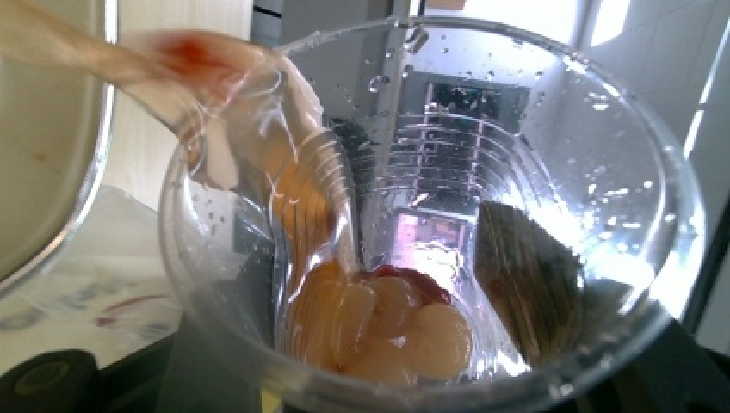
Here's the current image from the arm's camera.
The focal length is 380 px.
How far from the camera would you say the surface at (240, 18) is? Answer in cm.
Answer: 41.8 centimetres.
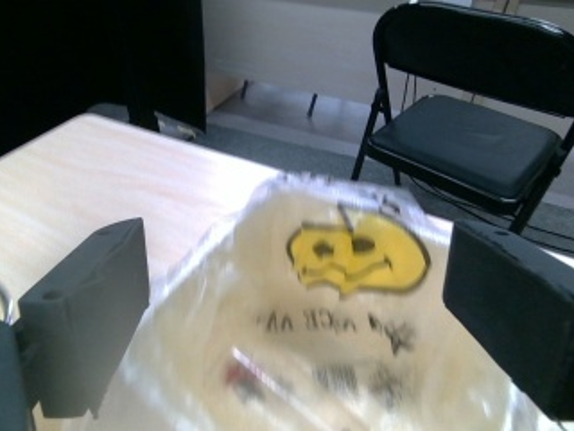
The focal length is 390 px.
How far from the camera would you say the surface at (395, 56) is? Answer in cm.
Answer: 95.8 centimetres.
